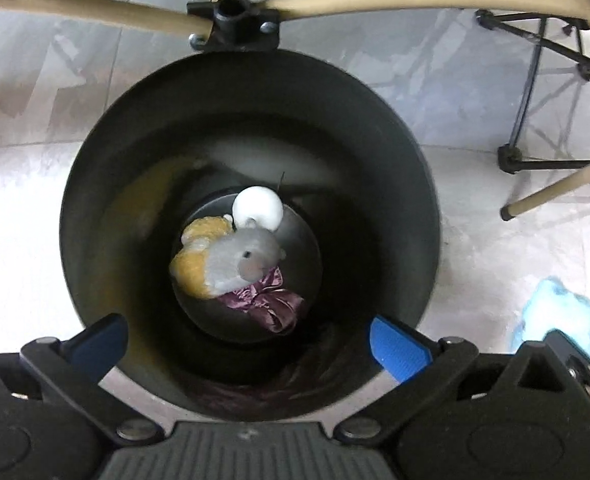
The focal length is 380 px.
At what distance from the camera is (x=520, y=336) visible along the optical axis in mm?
227

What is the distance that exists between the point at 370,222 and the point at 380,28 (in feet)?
1.444

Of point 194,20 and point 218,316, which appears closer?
point 194,20

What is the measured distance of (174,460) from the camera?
5.1 centimetres

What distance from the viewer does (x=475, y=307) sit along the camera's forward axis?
50.9 cm

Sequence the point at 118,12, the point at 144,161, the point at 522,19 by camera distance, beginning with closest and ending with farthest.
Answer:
the point at 118,12, the point at 144,161, the point at 522,19

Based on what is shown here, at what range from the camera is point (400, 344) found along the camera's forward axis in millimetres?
117

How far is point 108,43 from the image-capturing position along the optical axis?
0.495 meters

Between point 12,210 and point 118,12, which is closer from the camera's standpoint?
point 118,12

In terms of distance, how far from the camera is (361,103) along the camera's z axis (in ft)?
0.771

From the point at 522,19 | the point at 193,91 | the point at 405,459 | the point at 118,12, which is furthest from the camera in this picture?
the point at 522,19

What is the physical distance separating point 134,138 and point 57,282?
31.4 centimetres

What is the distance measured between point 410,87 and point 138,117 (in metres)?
0.469

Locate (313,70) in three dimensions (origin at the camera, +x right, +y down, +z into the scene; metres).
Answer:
(0.014, -0.108, 0.228)

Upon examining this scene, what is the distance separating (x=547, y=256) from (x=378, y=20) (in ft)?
1.618

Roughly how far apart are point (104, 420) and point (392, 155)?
0.230m

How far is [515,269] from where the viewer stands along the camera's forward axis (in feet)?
1.737

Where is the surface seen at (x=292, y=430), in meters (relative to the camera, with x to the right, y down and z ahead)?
(0.000, 0.034, 0.062)

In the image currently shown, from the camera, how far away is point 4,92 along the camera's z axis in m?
0.457

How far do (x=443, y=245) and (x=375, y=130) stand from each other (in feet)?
1.066

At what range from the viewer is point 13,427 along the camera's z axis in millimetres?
48

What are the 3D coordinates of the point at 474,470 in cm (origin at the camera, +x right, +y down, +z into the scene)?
(3.0, 3.7, 4.9)

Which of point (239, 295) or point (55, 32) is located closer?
point (239, 295)
